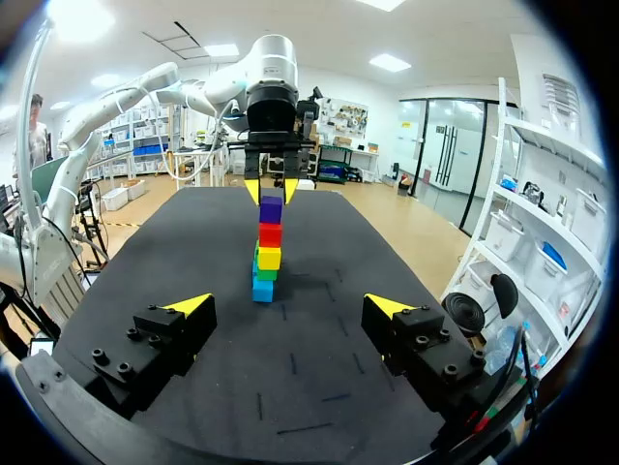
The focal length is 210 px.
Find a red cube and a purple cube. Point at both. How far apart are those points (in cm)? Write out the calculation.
Red cube: at (269, 232), depth ~ 27.9 cm
Purple cube: at (272, 205), depth ~ 27.1 cm
Gap in the image plane ~ 3.7 cm
Depth gap = 27.9 - 27.1 = 0.8 cm
Straight-line distance = sqrt(gap in the image plane**2 + depth gap**2) = sqrt(3.7**2 + 0.8**2) = 3.8 cm
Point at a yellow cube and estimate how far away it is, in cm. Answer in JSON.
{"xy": [269, 256], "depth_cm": 28.0}
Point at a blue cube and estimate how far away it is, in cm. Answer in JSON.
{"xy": [263, 288], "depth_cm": 29.4}
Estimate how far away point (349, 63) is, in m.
3.074
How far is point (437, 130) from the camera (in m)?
3.067
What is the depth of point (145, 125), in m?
3.184
